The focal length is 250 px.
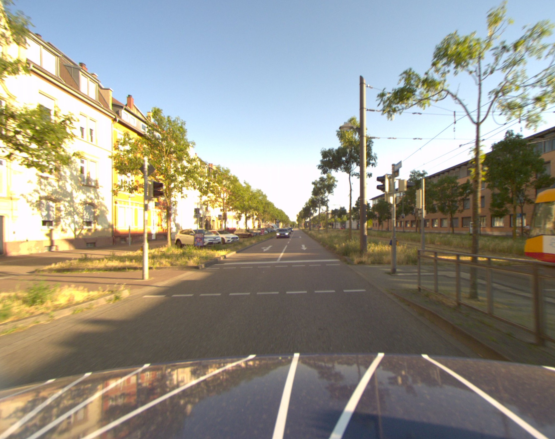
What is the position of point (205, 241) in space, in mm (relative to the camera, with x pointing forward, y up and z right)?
(18892, -1605, -5171)

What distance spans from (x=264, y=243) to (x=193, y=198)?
21905 millimetres

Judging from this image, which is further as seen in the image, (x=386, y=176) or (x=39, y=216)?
(x=39, y=216)

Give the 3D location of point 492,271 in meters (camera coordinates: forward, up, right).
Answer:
(8.21, -1.87, 7.70)

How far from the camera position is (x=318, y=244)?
21747 millimetres

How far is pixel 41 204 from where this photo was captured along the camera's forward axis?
60.3ft

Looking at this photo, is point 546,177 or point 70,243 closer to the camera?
point 70,243

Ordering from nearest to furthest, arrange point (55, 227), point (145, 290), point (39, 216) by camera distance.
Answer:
point (145, 290)
point (39, 216)
point (55, 227)

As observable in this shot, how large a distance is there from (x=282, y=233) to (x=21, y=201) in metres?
25.9

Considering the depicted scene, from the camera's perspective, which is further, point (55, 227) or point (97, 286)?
point (55, 227)

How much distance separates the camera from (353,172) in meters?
16.3

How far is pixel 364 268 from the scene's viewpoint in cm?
912

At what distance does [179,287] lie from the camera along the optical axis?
25.0 ft

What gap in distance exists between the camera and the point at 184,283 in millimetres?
8171

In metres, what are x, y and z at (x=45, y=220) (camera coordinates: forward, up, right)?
(18.60, -0.12, -15.80)

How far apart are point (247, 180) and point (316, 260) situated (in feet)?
110

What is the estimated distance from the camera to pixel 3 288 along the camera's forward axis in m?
8.68

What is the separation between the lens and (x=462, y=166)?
47366 mm

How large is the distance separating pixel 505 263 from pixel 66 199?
27.4 meters

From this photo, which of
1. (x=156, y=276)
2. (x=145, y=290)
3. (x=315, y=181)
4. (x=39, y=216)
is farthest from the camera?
(x=315, y=181)

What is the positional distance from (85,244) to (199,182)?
11803 mm

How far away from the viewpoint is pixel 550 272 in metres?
7.78

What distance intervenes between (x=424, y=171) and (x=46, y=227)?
35261mm
